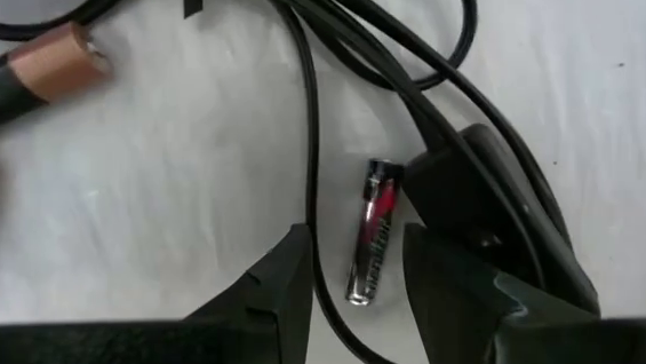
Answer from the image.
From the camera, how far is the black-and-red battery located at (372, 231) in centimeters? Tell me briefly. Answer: Its depth is about 11.8 cm.
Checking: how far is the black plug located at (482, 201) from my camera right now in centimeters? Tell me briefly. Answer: 10.0 cm, roughly.
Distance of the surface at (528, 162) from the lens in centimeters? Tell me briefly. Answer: 11.6 cm.
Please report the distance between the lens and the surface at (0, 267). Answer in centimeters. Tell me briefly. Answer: Estimated at 11.3 cm.
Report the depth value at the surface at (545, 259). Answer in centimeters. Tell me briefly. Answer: Roughly 9.7 cm.
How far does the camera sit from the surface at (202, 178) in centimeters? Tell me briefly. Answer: Looks like 11.5 cm.
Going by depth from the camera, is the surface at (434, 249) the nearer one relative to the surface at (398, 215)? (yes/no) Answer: Yes
